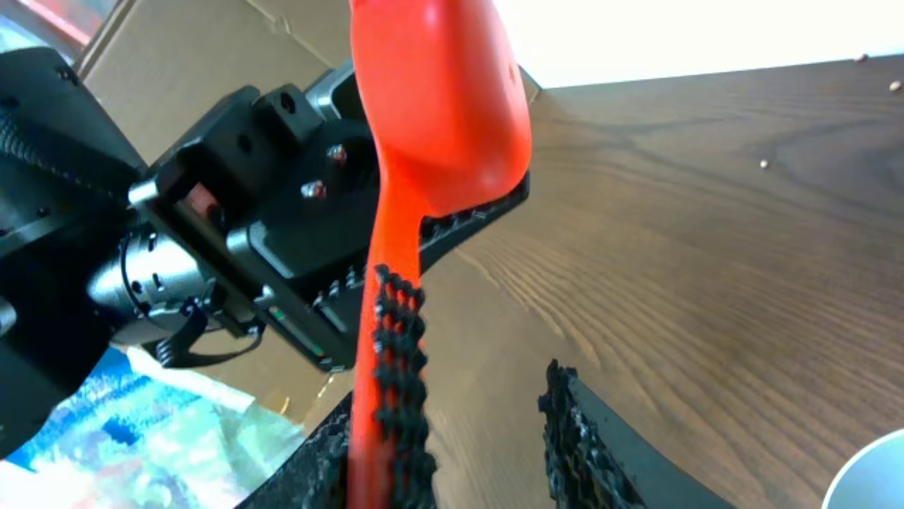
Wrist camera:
**Question:** Estimate the left/right move needed to align the gripper with the scoop. Report lengths in centimeters. Positive means left.
**Answer:** 0.2

**Question:** What is the projected distance from the fingertips to the scoop along the approach direction (centimeters)?
**Answer:** 3.6

**Question:** What's the image-vertical offset of the scoop from the gripper's line in the wrist camera (centimeters)? Positive means up.
**Answer:** 6.5

